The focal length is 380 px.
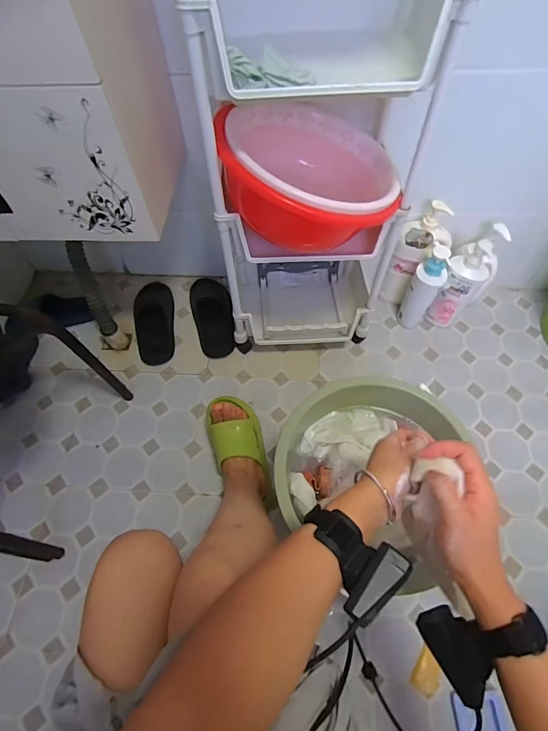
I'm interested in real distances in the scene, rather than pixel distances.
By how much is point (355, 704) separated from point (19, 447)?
0.864m

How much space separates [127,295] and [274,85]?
0.777 metres

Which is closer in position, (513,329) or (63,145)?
(63,145)

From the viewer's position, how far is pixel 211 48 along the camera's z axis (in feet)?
1.489

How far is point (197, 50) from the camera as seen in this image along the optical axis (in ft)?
1.475

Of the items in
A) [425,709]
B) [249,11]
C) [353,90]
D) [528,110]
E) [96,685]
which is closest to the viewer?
[96,685]

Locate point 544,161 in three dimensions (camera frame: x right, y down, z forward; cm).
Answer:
(62.6, -47.1, 87.6)

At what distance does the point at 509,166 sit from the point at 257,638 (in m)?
1.101

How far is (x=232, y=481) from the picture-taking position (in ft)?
2.359

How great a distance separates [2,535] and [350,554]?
0.620 metres

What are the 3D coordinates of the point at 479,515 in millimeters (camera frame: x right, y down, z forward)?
(184, 135, 340)

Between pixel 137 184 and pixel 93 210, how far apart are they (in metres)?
0.102

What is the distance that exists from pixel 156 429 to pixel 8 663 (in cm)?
49.2

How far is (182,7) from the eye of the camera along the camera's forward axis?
41.8 centimetres

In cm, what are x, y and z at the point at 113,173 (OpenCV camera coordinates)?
(-24.2, -29.0, 57.3)

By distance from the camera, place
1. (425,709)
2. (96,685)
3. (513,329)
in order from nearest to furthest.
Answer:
1. (96,685)
2. (425,709)
3. (513,329)

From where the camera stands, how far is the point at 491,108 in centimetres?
84.8

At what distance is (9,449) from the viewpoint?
0.882 meters

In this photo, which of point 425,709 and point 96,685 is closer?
point 96,685

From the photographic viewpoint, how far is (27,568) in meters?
0.777

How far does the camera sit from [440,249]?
84.0cm

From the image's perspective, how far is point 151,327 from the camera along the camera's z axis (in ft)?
3.328

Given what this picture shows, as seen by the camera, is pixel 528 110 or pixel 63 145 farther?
pixel 528 110
